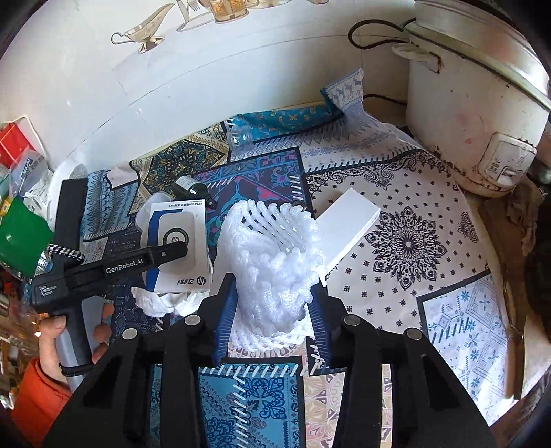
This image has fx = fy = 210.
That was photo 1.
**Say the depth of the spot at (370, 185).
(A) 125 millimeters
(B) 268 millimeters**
B

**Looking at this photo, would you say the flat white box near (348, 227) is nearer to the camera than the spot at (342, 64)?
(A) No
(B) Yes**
B

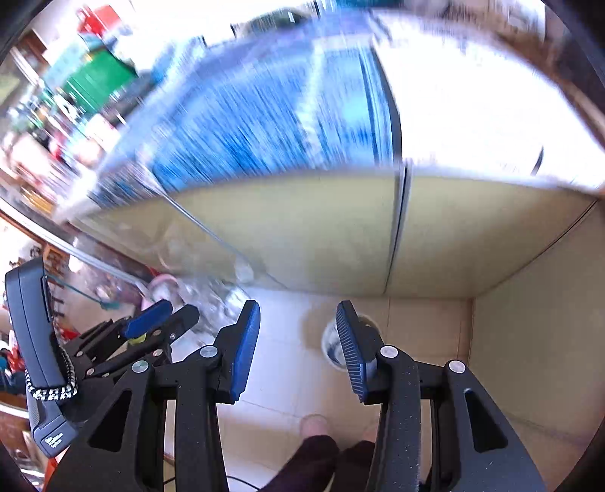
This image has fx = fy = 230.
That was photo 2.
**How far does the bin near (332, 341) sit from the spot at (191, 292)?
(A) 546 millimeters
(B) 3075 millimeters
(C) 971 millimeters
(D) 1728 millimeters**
A

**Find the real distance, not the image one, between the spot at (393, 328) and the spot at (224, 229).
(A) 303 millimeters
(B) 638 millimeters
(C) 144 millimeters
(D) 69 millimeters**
B

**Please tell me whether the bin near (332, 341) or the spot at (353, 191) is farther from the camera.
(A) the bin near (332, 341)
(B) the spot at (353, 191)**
A

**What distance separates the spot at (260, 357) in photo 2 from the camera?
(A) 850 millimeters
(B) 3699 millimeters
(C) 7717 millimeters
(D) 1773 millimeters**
A

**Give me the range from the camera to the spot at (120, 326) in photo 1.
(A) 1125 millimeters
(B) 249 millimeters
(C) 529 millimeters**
B

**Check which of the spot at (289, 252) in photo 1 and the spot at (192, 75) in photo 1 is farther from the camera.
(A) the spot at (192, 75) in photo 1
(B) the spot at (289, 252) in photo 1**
A

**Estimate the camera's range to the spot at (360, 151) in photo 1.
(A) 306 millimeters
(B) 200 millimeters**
A

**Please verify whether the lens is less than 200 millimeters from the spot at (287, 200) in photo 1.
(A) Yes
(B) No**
B

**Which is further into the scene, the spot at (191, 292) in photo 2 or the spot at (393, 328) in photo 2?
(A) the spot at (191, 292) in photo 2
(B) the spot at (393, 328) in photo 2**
A

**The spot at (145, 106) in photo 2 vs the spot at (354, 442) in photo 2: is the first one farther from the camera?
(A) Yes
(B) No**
B

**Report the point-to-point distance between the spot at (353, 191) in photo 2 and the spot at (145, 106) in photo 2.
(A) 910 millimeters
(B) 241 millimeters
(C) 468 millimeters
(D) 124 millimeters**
C

